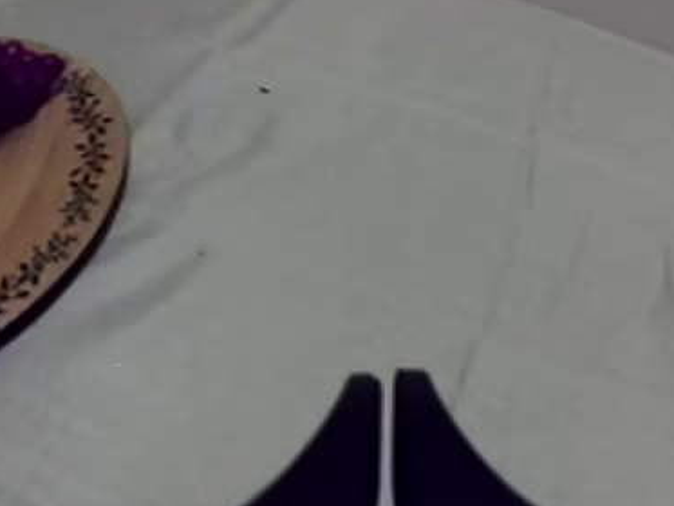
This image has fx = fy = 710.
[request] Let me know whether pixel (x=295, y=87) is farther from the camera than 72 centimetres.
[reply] No.
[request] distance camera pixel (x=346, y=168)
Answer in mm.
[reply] 391 millimetres.
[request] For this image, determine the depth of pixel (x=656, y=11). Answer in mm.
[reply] 530 millimetres.
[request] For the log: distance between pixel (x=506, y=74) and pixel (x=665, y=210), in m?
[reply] 0.152 metres.
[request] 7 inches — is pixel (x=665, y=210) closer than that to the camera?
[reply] No.
